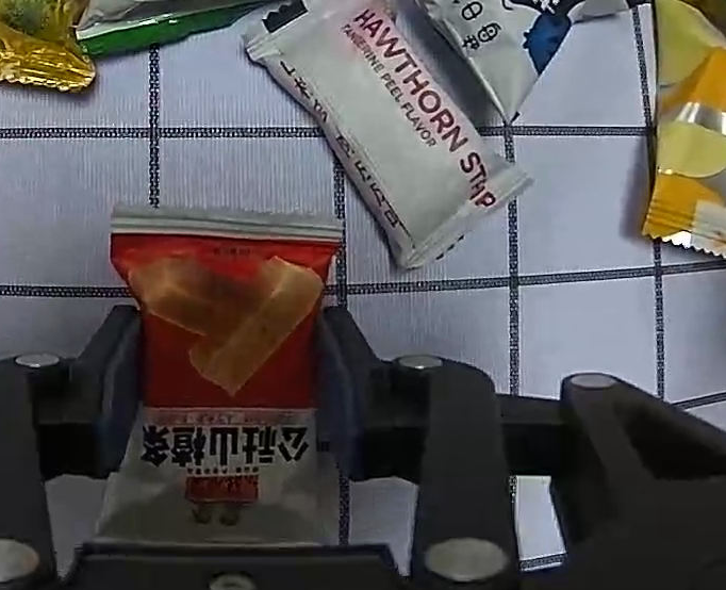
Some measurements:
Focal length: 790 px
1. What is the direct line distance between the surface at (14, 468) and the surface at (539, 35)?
Approximately 0.133 metres.
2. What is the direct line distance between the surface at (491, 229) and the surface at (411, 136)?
Approximately 0.034 metres.
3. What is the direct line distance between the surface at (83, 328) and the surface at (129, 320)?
Approximately 0.037 metres.
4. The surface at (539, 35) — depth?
Estimated at 0.159 metres.
